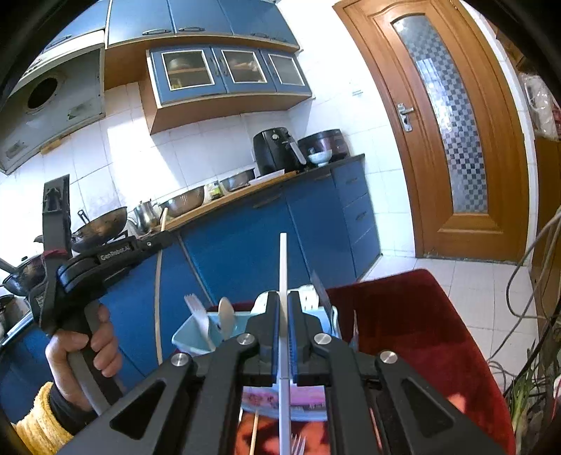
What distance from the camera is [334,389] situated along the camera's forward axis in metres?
0.054

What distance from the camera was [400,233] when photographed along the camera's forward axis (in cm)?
137.8

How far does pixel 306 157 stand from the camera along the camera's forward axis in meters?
1.165

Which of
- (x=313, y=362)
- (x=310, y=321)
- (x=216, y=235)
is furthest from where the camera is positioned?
(x=216, y=235)

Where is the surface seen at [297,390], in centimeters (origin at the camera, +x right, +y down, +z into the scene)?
(1.6, 14.1, 17.1)

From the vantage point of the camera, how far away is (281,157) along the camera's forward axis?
3.663 ft

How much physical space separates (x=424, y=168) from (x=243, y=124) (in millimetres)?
1219

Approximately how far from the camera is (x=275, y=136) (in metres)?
1.089

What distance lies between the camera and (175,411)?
44 mm

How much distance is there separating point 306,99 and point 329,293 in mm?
1529

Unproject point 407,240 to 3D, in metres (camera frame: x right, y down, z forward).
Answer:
(0.909, -0.017, 1.358)

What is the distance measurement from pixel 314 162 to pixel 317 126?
53.3cm

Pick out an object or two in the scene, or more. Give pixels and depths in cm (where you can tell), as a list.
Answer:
- dark red cloth (414, 321): 28.3 cm
- white plastic fork (195, 308): 25.8 cm
- light blue utensil holder (196, 332): 25.5 cm
- white spoon (225, 311): 21.8 cm
- white plastic utensil handle (283, 259)
- wooden stick (254, 434)

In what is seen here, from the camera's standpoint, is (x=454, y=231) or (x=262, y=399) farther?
(x=454, y=231)

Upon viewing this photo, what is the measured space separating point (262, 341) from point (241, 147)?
1.436 metres

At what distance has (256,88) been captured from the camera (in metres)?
0.999

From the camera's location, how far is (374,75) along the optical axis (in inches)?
36.94

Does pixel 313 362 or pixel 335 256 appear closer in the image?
pixel 313 362
